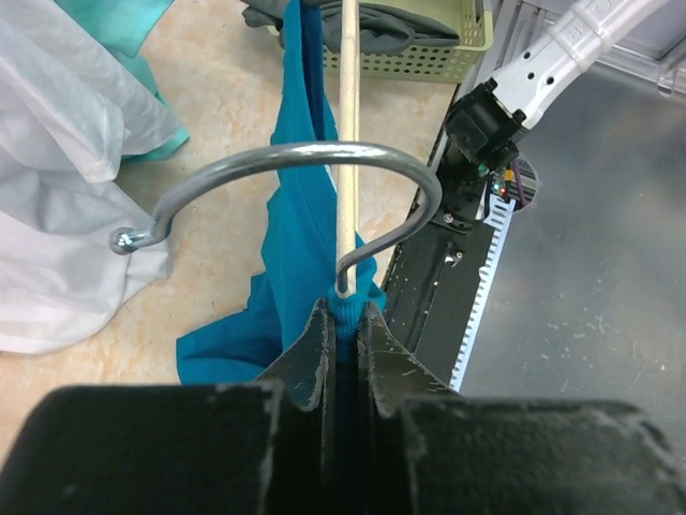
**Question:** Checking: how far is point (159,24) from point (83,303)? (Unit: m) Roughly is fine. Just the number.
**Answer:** 0.43

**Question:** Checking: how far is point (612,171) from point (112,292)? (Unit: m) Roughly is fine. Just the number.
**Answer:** 0.70

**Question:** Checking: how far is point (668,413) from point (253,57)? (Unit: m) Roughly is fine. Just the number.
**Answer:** 0.74

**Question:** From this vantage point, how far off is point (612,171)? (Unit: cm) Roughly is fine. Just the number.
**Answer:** 61

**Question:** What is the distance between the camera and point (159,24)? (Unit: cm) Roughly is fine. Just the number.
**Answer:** 62

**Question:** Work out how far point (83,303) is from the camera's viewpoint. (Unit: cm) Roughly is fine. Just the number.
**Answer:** 48

